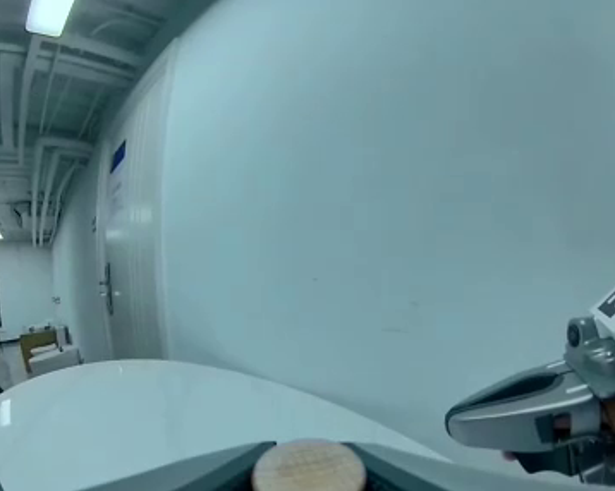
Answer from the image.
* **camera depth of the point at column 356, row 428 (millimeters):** 355
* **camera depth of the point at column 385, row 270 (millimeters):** 438
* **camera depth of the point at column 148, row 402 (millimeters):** 420
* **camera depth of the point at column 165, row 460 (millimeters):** 256
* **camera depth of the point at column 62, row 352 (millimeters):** 2156
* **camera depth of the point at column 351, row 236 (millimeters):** 482
